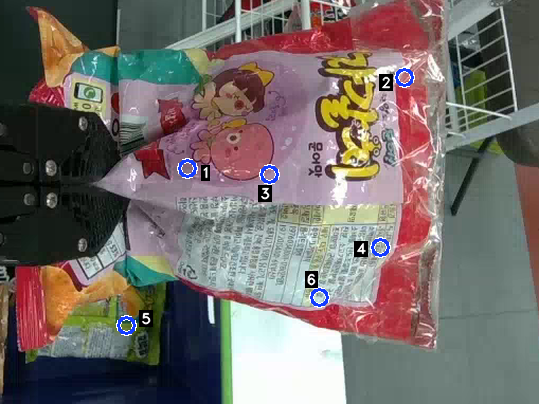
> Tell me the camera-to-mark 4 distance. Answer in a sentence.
Mark 4 appears at a camera distance of 186 mm.
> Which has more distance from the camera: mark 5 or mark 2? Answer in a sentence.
Of mark 2 and mark 5, the one sitting further away is mark 5.
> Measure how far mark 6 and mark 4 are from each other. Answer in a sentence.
The estimated distance from mark 4 to mark 6 is 37 mm.
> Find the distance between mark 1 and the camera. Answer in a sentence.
Relative to the camera, mark 1 sits at a depth of 165 mm.
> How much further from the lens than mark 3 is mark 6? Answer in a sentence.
Depth-wise, mark 6 exceeds mark 3 by 32 mm.
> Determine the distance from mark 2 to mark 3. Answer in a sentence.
As the crow flies, mark 2 to mark 3 is 76 mm.
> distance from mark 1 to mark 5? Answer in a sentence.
A straight line from mark 1 to mark 5 would be 237 mm long.
